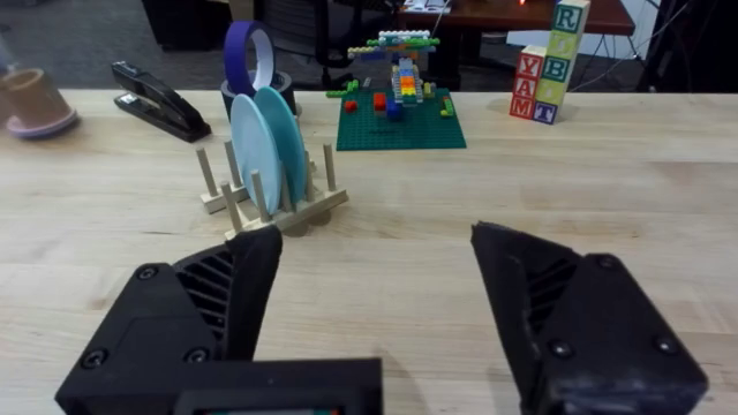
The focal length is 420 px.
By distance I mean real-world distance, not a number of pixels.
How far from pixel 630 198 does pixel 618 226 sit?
0.050 metres

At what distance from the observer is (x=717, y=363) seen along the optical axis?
0.299 m

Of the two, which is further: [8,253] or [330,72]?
[330,72]

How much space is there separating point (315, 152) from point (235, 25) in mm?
178

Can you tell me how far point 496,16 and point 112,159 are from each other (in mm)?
1143

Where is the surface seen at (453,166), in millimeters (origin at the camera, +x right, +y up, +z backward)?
(92, 41, -490)

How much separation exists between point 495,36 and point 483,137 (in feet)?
9.344

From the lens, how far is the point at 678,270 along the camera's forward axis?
0.364m

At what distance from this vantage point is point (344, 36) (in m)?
1.885

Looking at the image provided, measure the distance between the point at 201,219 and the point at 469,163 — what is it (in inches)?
11.85

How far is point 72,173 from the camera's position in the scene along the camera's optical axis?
49.5 centimetres

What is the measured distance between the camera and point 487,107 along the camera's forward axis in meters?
0.597

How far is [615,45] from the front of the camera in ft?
8.425

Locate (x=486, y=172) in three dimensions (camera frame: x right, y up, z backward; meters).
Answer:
(0.127, 0.033, -0.478)

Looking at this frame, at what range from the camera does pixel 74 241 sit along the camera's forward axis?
0.406 m

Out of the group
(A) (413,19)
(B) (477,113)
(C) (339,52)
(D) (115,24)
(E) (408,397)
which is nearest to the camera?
(E) (408,397)

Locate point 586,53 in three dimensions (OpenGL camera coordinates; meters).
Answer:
(1.331, 0.929, -2.644)

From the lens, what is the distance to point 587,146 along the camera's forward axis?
0.514 meters

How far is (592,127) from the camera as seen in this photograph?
550mm

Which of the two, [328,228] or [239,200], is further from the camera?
[239,200]

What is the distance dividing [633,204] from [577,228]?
78 mm

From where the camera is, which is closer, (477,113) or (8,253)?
(8,253)

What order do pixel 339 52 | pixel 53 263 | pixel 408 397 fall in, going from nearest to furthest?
1. pixel 408 397
2. pixel 53 263
3. pixel 339 52
